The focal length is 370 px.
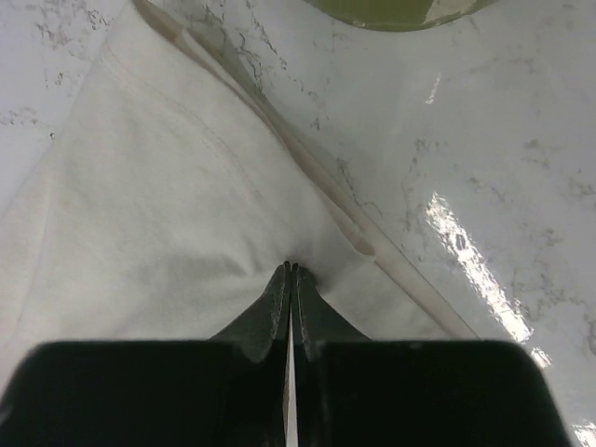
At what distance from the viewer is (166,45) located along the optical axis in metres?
0.151

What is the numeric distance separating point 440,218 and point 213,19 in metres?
0.125

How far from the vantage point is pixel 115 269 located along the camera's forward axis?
18.0 cm

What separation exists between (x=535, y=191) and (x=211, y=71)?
13.5cm

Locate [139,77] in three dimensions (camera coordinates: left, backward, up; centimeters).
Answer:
(6.9, -15.9, 6.4)

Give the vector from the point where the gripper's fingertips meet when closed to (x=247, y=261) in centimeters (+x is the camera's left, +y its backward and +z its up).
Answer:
(2.0, -1.3, 0.4)

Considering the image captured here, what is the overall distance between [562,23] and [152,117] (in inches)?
6.36

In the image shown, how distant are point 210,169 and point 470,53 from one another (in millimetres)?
111

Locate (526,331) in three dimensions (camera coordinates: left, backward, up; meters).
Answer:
(-0.090, -0.141, -0.042)

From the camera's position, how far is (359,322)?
0.155 m

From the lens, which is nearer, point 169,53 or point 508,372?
point 508,372

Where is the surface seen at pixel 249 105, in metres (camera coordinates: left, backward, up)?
(0.019, -0.149, 0.049)

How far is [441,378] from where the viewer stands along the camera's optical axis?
3.2 centimetres

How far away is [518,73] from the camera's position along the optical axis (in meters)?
0.129

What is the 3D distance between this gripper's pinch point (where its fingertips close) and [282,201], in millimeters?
31

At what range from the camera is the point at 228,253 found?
0.164 metres

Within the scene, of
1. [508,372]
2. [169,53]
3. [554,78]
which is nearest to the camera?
[508,372]

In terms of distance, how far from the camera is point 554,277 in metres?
0.136

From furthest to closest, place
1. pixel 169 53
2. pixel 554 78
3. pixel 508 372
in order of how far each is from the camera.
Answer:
pixel 169 53 → pixel 554 78 → pixel 508 372

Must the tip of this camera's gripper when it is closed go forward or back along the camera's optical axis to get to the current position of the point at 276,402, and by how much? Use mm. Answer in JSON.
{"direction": "back", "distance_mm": 92}

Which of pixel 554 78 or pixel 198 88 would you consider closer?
pixel 554 78

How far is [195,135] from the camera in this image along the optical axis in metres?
0.157

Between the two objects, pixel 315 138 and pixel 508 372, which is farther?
pixel 315 138

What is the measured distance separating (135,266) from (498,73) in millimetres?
176

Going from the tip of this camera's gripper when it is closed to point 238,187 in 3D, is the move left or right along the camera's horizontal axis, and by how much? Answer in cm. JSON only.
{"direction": "left", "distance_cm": 2.3}

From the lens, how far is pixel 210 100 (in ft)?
0.500

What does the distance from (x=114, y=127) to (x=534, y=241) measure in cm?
18.4
